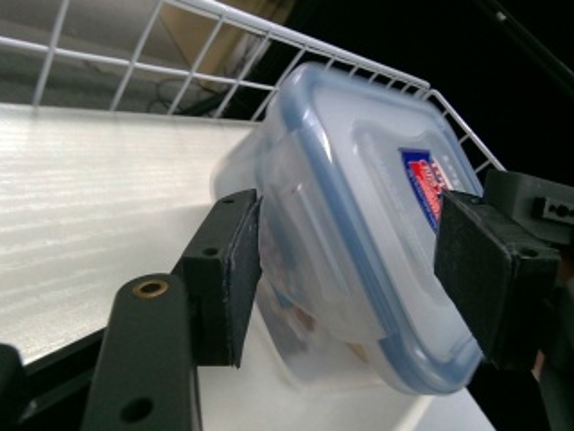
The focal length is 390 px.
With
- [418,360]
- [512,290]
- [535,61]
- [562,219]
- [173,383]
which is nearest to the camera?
[173,383]

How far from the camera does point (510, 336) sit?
75mm

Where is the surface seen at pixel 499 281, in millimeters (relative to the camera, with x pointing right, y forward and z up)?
(42, 75, -13)

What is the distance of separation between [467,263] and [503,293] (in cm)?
1.7

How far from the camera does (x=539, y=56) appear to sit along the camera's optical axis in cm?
67.9

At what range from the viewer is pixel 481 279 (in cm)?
8.3

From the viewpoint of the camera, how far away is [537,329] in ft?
0.237

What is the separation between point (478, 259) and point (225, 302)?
2.19 inches

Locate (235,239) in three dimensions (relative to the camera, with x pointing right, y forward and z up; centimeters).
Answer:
(-1.1, 8.4, -0.5)

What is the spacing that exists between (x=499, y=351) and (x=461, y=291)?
1.8 centimetres

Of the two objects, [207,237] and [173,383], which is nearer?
[173,383]

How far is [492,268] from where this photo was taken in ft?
0.257

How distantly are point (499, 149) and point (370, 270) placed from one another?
29.32 inches

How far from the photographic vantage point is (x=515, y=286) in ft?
0.235

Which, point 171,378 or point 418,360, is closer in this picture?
point 171,378

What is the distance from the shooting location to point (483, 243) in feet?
0.269

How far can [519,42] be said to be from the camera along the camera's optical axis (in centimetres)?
69.6

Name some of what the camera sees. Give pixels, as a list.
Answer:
- clear food container [352, 223]
